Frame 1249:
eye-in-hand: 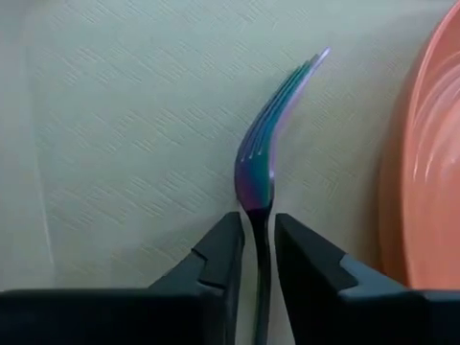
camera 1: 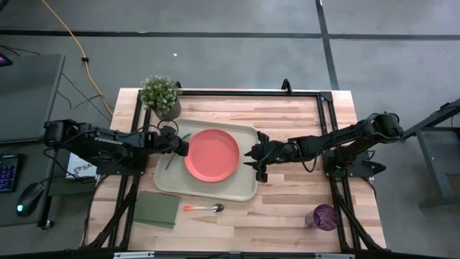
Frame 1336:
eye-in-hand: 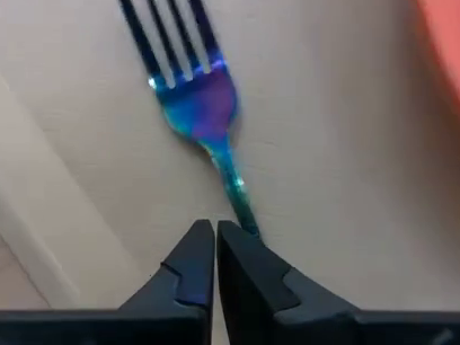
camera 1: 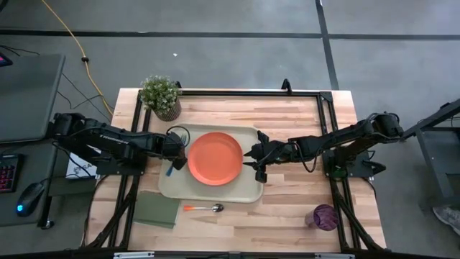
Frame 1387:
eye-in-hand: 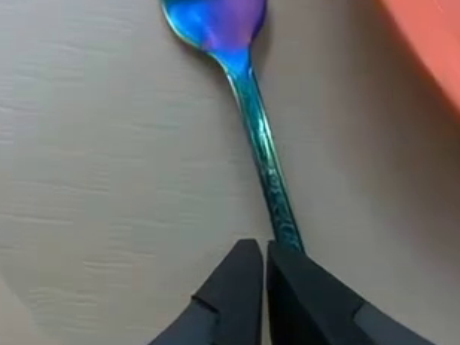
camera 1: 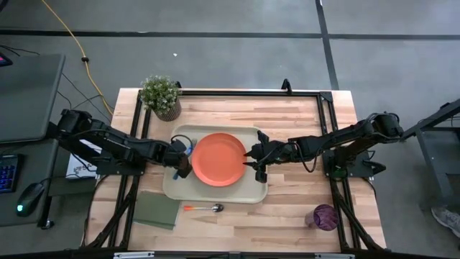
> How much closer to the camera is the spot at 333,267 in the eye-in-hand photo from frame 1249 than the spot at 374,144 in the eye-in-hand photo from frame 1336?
6.0 cm
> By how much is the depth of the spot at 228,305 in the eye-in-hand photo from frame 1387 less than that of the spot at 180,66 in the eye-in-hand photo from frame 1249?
4.3 cm
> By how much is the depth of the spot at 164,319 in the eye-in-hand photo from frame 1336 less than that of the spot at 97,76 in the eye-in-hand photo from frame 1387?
8.5 cm
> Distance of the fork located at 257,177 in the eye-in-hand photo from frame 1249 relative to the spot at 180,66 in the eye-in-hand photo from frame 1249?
Approx. 5.0 cm
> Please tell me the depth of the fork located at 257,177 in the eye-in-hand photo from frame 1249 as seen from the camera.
Approx. 10.7 cm
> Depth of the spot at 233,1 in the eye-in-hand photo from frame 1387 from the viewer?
Approx. 11.6 cm
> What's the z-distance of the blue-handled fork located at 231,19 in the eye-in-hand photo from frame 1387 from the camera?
Approx. 11.6 cm
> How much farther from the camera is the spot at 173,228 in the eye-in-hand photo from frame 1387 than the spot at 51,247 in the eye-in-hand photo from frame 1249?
2.7 cm
